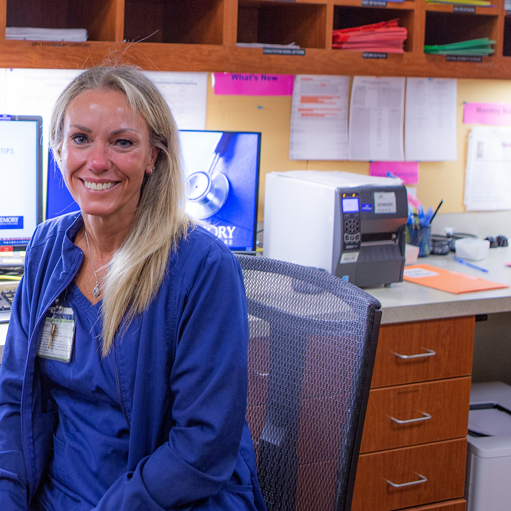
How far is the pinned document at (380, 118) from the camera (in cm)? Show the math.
Edge pixels: (377, 77), (375, 160)
True size: about 31.2 cm
Size in the image = sqrt((377 - 375)^2 + (160 - 77)^2) = 83 px
Focal length: about 710 px
Distance = focal length * true size / size in the image = 710 * 31.2 / 83 = 266.9 cm
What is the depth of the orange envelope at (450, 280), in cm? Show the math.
Edge pixels: (408, 266), (502, 287)
True size: about 29.8 cm
Size in the image = sqrt((502 - 408)^2 + (287 - 266)^2) = 96 px
Distance = focal length * true size / size in the image = 710 * 29.8 / 96 = 220.4 cm
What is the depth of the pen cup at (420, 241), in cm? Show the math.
Edge pixels: (421, 226), (421, 257)
True size: about 11.3 cm
Size in the image = 257 - 226 = 31 px
Distance = focal length * true size / size in the image = 710 * 11.3 / 31 = 258.8 cm
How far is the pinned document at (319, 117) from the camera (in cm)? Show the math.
Edge pixels: (319, 75), (319, 160)
True size: about 31.1 cm
Size in the image = 160 - 75 = 85 px
Distance = focal length * true size / size in the image = 710 * 31.1 / 85 = 259.8 cm
